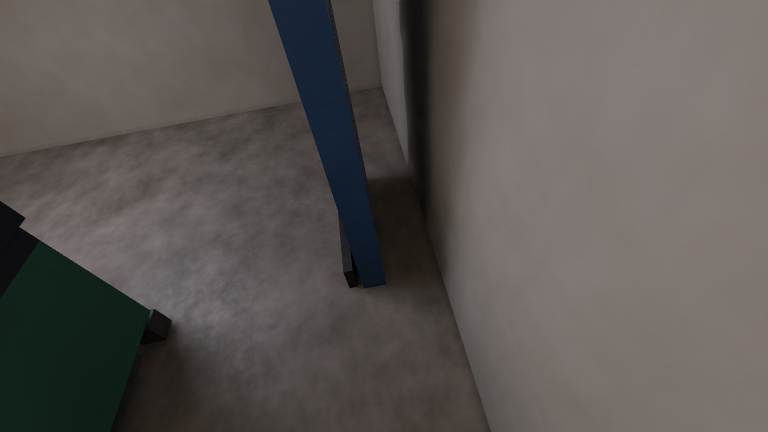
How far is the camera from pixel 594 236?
0.457 m

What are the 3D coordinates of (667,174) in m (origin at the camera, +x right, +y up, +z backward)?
(0.285, 0.042, -0.326)

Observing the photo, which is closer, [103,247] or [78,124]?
[103,247]

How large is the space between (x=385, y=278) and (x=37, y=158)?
12.049 ft

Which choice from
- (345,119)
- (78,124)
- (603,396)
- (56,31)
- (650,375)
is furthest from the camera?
(78,124)

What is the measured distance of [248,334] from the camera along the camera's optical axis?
5.717 ft

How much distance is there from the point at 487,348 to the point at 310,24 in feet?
3.770

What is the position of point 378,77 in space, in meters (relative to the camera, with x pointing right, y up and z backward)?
(-0.054, 1.368, -3.203)

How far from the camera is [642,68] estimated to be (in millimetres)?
331

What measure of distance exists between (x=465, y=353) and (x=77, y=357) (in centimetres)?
163.5

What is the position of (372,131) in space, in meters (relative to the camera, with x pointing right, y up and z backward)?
(-0.099, 0.730, -2.802)

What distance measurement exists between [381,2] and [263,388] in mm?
2401

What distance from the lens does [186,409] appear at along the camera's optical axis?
153.7 centimetres

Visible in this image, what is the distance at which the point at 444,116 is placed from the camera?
3.709 feet

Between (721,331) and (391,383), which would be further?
(391,383)

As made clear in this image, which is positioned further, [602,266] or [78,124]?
[78,124]

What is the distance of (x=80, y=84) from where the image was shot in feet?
9.288

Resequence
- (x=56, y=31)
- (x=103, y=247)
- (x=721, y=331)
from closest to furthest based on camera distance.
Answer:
(x=721, y=331) < (x=103, y=247) < (x=56, y=31)

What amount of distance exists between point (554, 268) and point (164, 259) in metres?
2.353

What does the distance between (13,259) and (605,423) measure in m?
1.765

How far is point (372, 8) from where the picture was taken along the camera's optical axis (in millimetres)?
2745

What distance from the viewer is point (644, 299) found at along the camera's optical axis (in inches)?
15.26

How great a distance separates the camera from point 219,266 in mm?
2054
